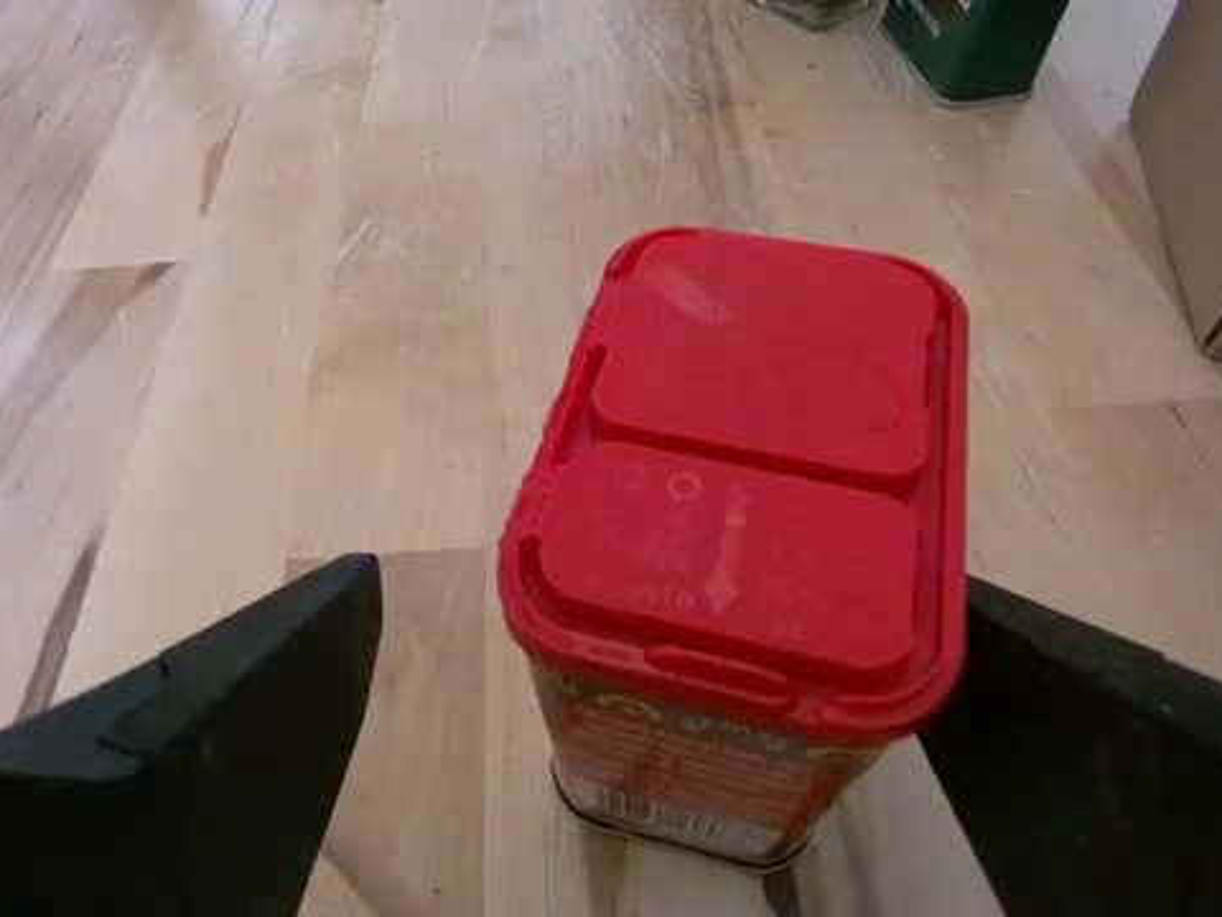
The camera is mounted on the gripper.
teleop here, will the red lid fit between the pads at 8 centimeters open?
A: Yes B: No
A: Yes
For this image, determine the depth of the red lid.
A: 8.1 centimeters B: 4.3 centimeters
A: 8.1 centimeters
